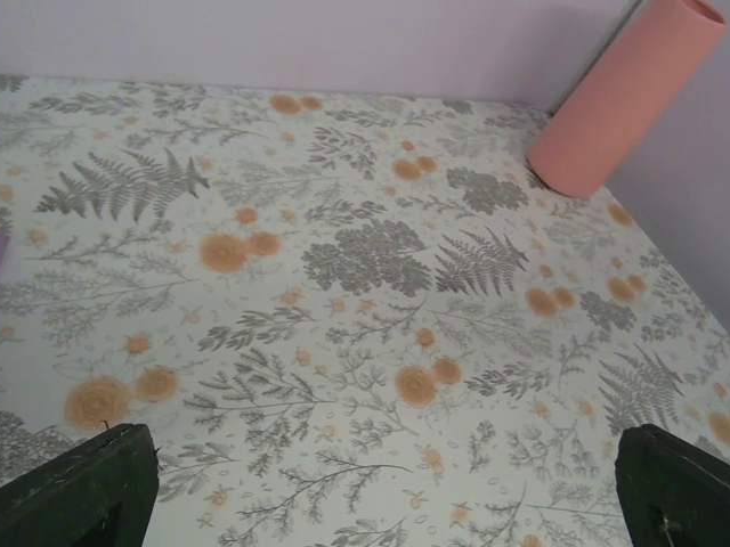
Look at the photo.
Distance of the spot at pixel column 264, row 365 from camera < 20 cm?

No

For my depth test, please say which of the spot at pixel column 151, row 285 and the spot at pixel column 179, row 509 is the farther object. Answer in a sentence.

The spot at pixel column 151, row 285 is the farther one.

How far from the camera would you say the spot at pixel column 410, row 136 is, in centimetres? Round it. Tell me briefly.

Depth: 70 cm.

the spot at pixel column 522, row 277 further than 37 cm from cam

Yes

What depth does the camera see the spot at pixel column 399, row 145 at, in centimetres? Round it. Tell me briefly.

Estimated at 68 cm.

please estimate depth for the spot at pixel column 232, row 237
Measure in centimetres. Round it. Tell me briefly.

Around 49 cm.

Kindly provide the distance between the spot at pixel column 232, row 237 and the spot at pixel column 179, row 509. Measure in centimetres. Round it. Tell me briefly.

Close to 25 cm.

